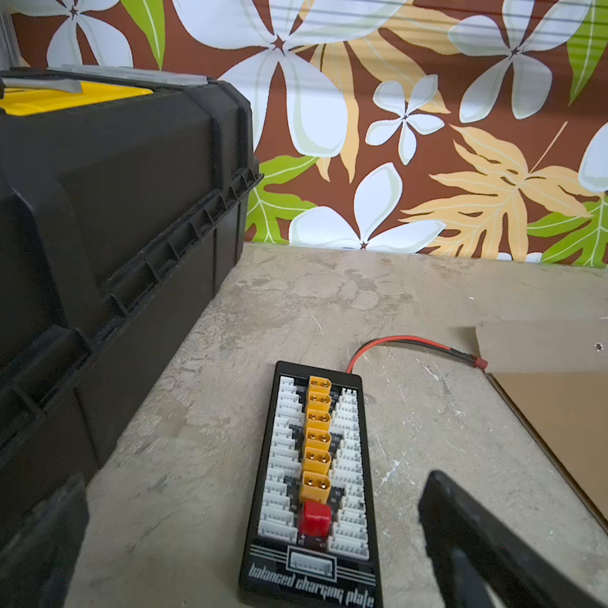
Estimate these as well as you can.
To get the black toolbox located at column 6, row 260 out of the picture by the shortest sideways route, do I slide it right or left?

Left

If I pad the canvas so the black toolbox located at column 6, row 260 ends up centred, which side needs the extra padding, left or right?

Left

